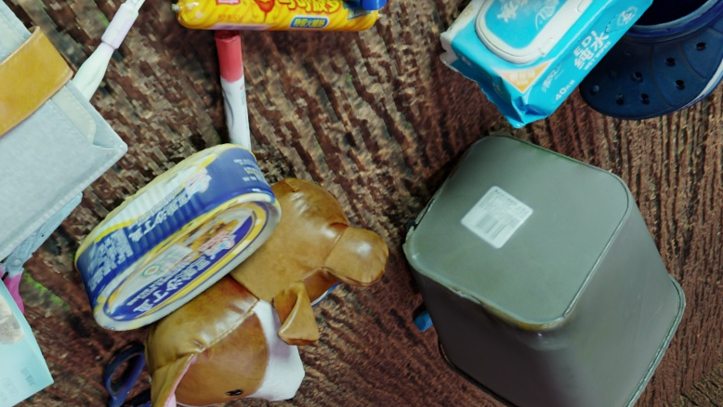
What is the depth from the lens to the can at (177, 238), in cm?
57.0
